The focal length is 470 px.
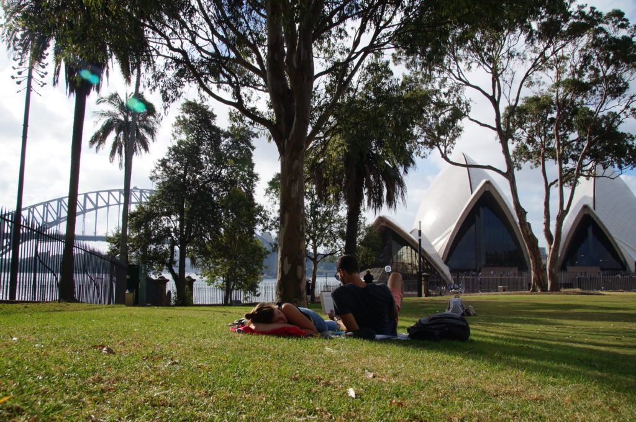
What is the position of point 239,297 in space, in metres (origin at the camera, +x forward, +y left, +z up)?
(26.28, 4.41, -4.87)

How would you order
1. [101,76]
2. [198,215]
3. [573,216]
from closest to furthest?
[101,76] < [198,215] < [573,216]

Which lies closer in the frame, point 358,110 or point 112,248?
point 358,110

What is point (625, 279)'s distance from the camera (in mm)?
31875

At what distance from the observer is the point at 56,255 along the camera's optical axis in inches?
484

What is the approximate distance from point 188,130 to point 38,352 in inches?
780

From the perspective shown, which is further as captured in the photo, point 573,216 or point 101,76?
point 573,216

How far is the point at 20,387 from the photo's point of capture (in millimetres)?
2602

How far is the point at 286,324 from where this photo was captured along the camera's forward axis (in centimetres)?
563

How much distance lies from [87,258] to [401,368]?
499 inches

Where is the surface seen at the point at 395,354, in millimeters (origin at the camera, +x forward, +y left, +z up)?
(4492, -748, -1374)

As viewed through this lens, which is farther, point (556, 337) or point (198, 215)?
point (198, 215)

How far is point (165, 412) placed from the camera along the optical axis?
244cm

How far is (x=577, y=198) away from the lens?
49656 mm

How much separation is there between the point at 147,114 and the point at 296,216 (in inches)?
758

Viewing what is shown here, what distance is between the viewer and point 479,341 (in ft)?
19.5

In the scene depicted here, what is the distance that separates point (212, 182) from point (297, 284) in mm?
14822

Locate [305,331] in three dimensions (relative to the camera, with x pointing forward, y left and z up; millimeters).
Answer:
(5609, 153, -1448)

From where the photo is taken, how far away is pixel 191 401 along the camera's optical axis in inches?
103

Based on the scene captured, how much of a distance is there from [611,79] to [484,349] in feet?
78.1

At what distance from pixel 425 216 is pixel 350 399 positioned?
5120 centimetres

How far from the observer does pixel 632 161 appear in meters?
24.9

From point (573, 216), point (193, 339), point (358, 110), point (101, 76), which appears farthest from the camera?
point (573, 216)
